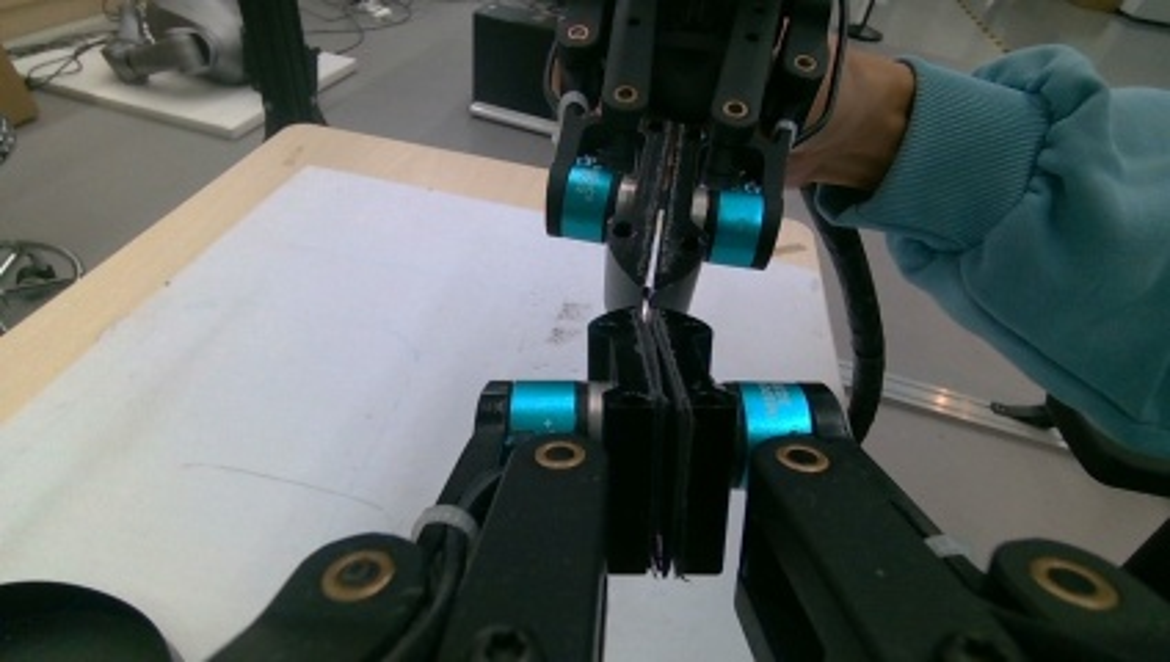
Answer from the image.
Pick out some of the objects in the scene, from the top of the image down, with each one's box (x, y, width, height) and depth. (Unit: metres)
black box: [472, 6, 85, 113], 2.013 m
white board: [14, 50, 342, 88], 1.913 m
white paper sheet: [0, 168, 836, 491], 0.391 m

